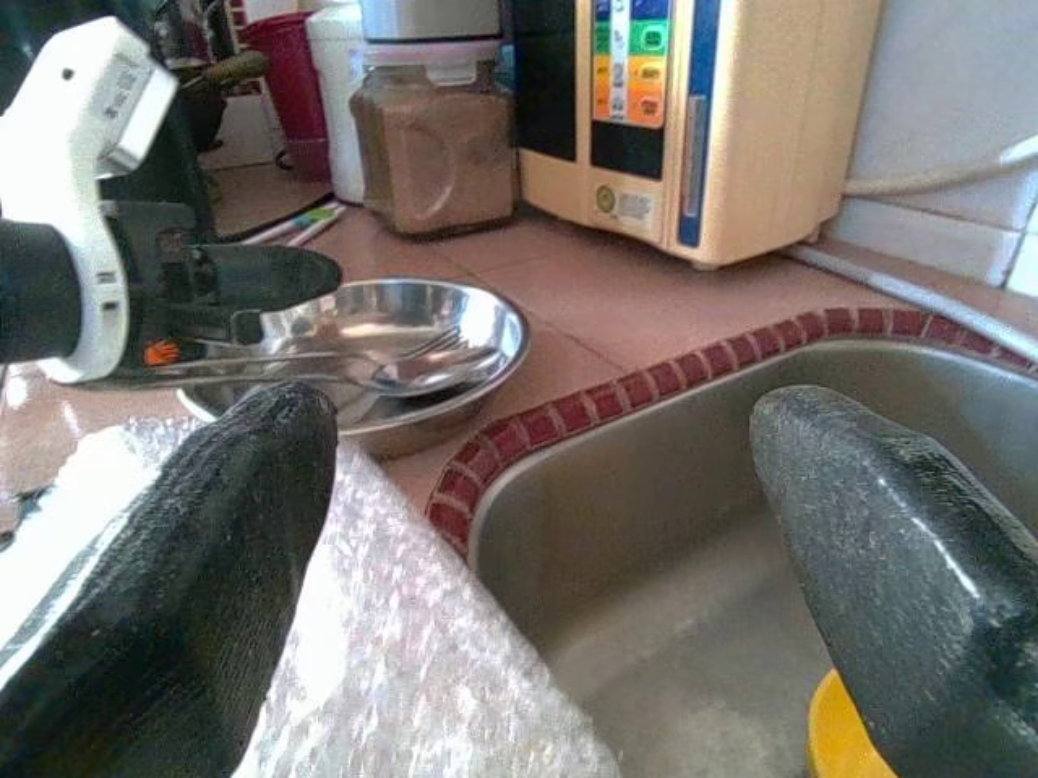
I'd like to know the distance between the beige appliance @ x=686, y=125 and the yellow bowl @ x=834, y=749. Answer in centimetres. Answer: About 32.7 centimetres.
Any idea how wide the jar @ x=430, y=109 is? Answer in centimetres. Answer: About 12.3 centimetres.
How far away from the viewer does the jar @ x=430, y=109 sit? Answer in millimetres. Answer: About 474 millimetres.
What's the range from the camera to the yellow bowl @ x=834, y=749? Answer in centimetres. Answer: About 27.7 centimetres.
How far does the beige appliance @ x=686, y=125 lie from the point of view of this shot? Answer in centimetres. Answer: About 37.5 centimetres.
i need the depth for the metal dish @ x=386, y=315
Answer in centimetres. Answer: About 35.5 centimetres.
